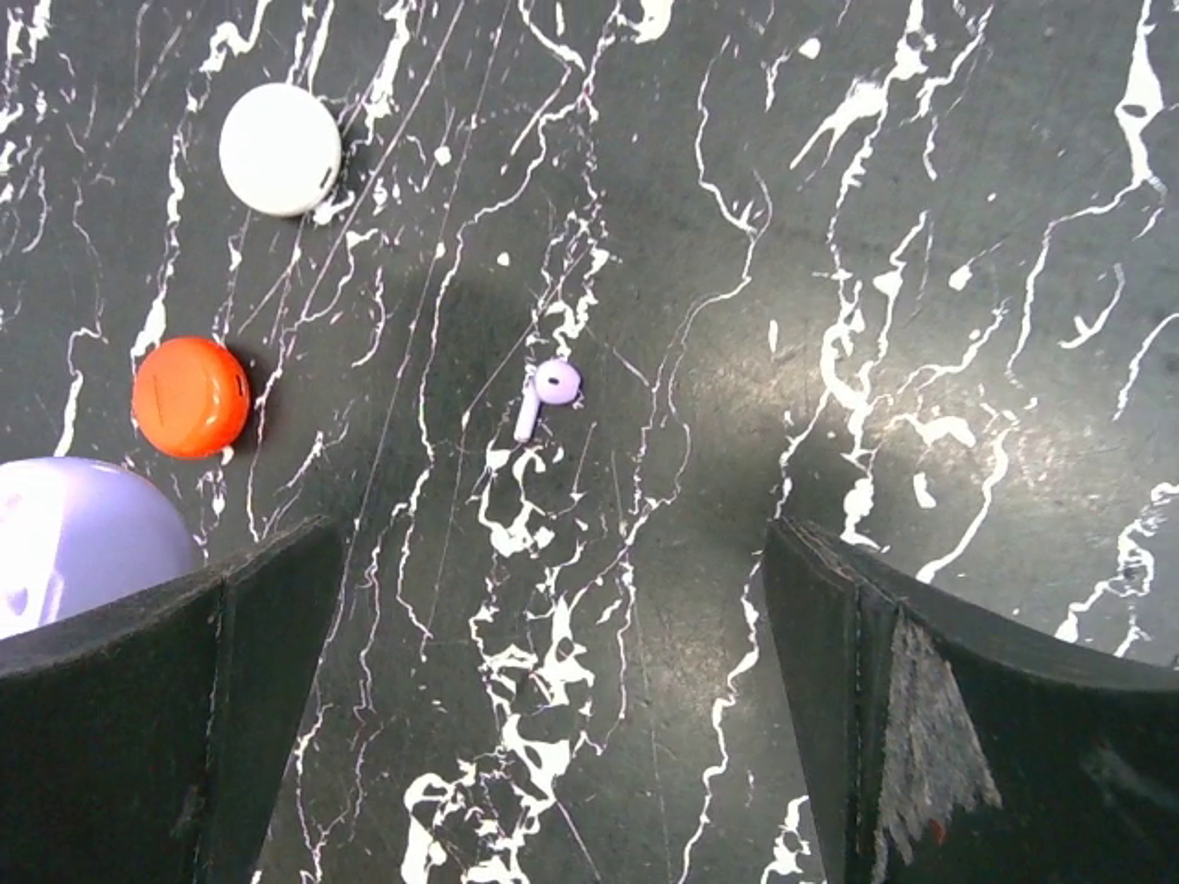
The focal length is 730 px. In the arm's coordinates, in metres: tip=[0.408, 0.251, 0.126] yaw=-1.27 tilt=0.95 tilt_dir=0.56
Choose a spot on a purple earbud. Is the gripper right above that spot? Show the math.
Purple earbud: pixel (555, 385)
Spot straight below the gripper: (663, 504)
Gap right in the image ≈ -0.036 m
Gap up in the image ≈ 0.042 m
Image right, in the arm's axes = (cos(yaw), sin(yaw)) = (cos(-1.27), sin(-1.27)) = (0.296, -0.955)
Image up, in the arm's axes = (-sin(yaw), cos(yaw)) = (0.955, 0.296)
Move = gap right * image right + gap up * image up = -0.036 * (0.296, -0.955) + 0.042 * (0.955, 0.296) = (0.029, 0.047) m
New position = tip + move = (0.408, 0.251) + (0.029, 0.047) = (0.437, 0.298) m
Distance to move = sqrt(0.029^2 + 0.047^2) = 0.055 m
Lined up (within 0.02 m)? 0.055 >= 0.02, so no
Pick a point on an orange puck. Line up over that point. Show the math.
Orange puck: pixel (190, 396)
Spot straight below the gripper: (663, 504)
Gap right in the image ≈ -0.185 m
Gap up in the image ≈ 0.041 m
Image right, in the arm's axes = (cos(yaw), sin(yaw)) = (cos(-1.27), sin(-1.27)) = (0.296, -0.955)
Image up, in the arm's axes = (-sin(yaw), cos(yaw)) = (0.955, 0.296)
Move = gap right * image right + gap up * image up = -0.185 * (0.296, -0.955) + 0.041 * (0.955, 0.296) = (-0.016, 0.189) m
New position = tip + move = (0.408, 0.251) + (-0.016, 0.189) = (0.392, 0.440) m
Distance to move = sqrt((-0.016)^2 + 0.189^2) = 0.190 m
Lined up already (within 0.02 m)? 0.190 >= 0.02, so no
